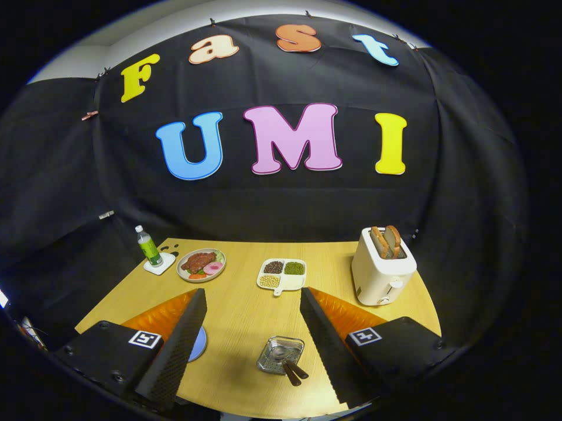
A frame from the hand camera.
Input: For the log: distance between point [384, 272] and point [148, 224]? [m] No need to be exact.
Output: 1.19
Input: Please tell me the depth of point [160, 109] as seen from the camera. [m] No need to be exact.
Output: 0.70
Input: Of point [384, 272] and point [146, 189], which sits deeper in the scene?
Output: point [146, 189]
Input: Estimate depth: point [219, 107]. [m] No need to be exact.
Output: 0.70
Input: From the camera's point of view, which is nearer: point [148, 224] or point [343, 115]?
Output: point [343, 115]
